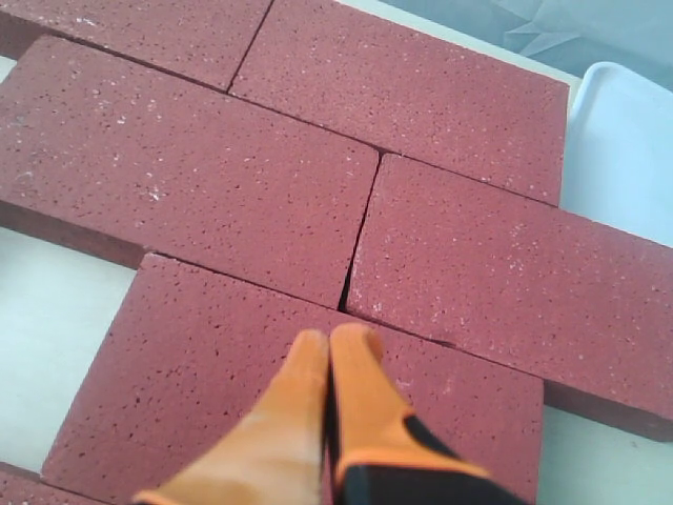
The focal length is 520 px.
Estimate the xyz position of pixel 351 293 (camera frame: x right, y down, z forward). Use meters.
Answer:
(0.010, 0.036, 0.299)

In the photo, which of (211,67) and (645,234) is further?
(645,234)

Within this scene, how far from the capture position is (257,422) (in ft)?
0.256

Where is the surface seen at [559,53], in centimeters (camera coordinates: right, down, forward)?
(21.9, -17.4, 50.9)

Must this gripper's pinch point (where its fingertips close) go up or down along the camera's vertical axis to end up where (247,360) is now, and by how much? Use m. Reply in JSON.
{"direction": "down", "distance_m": 0.036}

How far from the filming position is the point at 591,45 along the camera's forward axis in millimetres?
492

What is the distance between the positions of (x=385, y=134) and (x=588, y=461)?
0.812 ft

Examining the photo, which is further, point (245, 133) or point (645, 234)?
point (645, 234)

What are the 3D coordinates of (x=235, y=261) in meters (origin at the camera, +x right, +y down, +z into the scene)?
(-0.057, 0.017, 0.295)

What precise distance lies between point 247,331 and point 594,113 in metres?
0.369

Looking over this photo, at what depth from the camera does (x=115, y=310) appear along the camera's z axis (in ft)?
1.034

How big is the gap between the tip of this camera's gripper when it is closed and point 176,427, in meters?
0.165

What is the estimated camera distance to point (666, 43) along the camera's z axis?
18.34 inches

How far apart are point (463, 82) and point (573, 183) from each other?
0.419 ft

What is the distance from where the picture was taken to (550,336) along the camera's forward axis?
308 millimetres

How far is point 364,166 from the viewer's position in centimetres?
33.8

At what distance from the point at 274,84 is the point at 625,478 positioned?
342mm

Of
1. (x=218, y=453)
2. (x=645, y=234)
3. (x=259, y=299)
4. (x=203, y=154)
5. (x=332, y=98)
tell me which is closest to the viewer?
(x=218, y=453)

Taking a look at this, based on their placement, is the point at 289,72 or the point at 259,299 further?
the point at 289,72

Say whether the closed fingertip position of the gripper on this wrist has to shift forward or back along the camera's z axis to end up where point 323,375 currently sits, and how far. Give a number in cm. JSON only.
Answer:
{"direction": "back", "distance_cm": 2.6}

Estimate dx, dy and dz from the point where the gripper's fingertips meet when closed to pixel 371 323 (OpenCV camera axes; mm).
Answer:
(21, 20, 173)

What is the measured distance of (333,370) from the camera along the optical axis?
0.318ft

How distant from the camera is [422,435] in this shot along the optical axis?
0.250 ft

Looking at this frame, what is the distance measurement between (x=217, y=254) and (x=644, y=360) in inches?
10.24

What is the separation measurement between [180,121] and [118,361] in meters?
0.151

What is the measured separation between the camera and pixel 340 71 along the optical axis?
0.369 m

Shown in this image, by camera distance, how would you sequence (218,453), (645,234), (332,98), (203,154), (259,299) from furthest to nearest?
(645,234)
(332,98)
(203,154)
(259,299)
(218,453)
